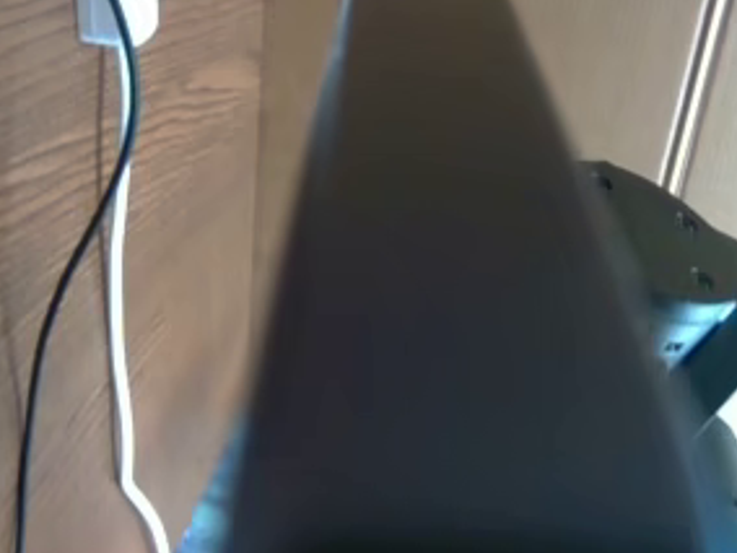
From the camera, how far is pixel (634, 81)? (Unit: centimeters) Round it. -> That's 84 centimeters.
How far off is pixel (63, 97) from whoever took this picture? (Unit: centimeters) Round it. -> 43 centimeters, roughly.
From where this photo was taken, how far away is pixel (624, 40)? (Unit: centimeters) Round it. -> Roughly 83 centimeters from the viewpoint.
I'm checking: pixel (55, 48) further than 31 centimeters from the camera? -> yes
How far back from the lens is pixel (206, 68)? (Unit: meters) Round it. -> 0.67 meters from the camera.
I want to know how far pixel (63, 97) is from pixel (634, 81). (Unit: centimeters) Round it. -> 59 centimeters or so.
